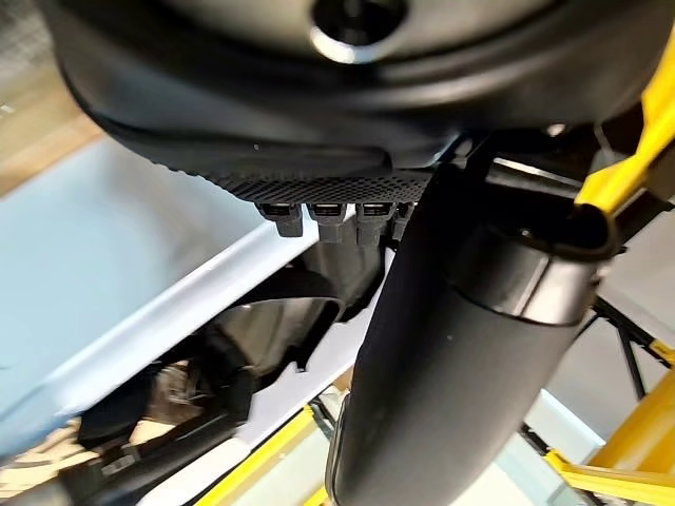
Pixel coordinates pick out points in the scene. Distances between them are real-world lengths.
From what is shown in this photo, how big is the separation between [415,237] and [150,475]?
32.2 centimetres

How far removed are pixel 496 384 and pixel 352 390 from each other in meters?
0.038

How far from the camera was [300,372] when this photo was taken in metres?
0.508

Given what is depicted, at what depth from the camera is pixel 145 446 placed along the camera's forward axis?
26.7 cm

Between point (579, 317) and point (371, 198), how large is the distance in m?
0.061

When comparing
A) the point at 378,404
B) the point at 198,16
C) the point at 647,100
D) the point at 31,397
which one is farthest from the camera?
the point at 647,100

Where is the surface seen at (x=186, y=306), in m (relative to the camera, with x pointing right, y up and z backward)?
(-0.115, -0.029, -0.222)

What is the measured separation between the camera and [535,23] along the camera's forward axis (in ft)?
0.133

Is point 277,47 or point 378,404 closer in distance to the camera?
point 277,47

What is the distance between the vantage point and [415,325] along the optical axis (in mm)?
64

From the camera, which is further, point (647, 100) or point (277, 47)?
point (647, 100)

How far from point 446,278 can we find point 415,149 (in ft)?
0.080

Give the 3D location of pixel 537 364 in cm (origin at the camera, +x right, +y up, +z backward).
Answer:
(3.6, -1.9, -6.0)

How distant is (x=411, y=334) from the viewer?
0.065 meters

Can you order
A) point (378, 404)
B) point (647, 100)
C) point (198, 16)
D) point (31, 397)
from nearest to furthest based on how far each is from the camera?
point (198, 16), point (378, 404), point (31, 397), point (647, 100)

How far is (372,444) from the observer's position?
8.0cm

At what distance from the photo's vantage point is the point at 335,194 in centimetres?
9.2

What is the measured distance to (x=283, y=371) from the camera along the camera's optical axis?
50.8 centimetres

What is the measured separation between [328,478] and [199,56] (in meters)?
0.123

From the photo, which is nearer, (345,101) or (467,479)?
(345,101)

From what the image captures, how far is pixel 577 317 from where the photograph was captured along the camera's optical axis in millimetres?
57

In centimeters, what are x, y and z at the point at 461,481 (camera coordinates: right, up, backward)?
(2.8, -5.4, -7.8)
